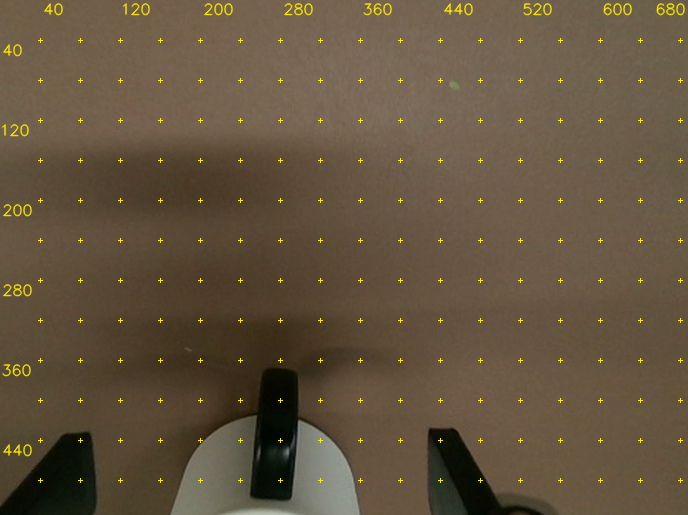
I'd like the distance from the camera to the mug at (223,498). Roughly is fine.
Approximately 22 cm.
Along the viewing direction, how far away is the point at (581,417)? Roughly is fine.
Approximately 30 cm.
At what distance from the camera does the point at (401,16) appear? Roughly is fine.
Approximately 25 cm.
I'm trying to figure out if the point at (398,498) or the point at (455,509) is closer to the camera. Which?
The point at (455,509).
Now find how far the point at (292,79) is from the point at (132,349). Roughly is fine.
Approximately 15 cm.
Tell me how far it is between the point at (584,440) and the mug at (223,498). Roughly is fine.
Approximately 19 cm.
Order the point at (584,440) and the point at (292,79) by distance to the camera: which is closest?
The point at (292,79).
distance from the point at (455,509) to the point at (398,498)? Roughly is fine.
Approximately 19 cm.
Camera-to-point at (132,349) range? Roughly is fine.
Approximately 27 cm.
